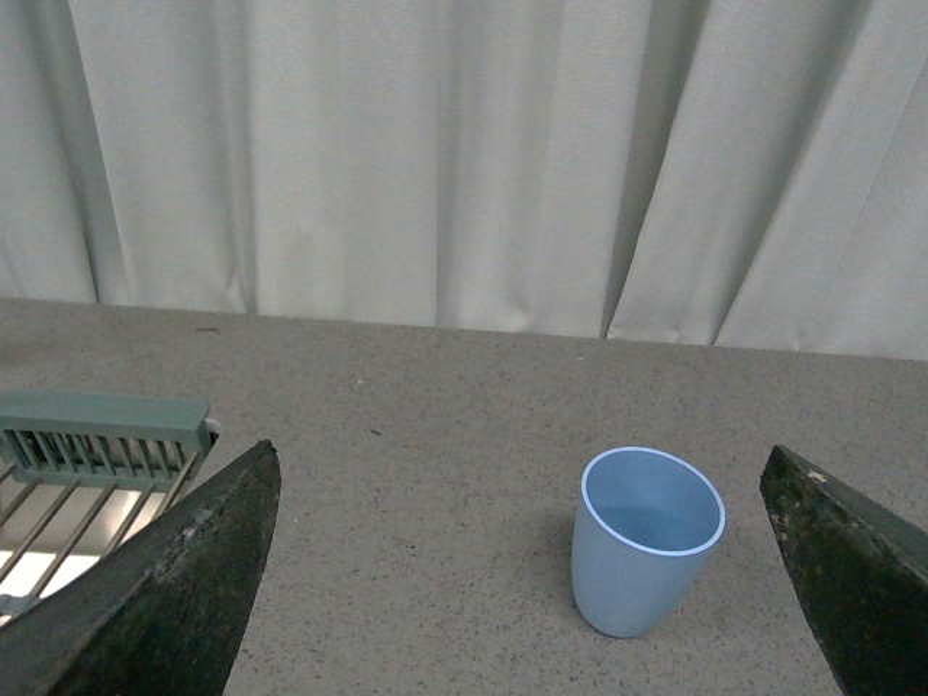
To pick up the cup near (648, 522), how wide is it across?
7.2 cm
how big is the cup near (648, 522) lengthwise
11.3 cm
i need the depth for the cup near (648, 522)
37.4 cm
